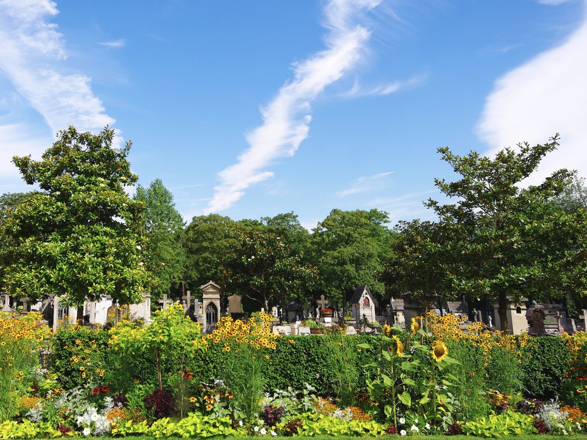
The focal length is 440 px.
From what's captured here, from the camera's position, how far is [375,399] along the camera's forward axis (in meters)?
7.60

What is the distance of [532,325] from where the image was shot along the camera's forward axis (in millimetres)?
21674

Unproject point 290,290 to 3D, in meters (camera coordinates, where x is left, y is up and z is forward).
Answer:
(0.18, -4.23, 25.96)

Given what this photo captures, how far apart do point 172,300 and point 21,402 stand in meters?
34.7

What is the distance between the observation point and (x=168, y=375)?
8.13 metres

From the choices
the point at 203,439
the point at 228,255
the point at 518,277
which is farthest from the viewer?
the point at 228,255

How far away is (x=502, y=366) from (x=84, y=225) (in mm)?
11893

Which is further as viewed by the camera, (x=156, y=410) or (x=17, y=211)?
(x=17, y=211)

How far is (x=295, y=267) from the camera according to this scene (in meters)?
25.5

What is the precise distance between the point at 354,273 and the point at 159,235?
605 inches

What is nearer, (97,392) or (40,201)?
(97,392)

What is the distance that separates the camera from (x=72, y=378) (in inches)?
332

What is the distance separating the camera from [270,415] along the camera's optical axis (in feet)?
23.6

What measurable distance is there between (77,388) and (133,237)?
6.79 metres

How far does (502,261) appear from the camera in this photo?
12796mm

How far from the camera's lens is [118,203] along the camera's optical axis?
1351 cm

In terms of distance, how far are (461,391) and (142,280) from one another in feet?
33.2

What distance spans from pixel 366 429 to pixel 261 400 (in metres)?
1.80

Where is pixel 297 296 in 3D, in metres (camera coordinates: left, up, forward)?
(-0.27, -6.02, 34.10)

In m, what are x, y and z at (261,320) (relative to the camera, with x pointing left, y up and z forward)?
(0.60, -1.90, 8.19)

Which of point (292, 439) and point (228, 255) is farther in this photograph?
point (228, 255)

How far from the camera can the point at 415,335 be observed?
27.1ft

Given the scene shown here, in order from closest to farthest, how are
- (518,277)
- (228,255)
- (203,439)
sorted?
(203,439) < (518,277) < (228,255)
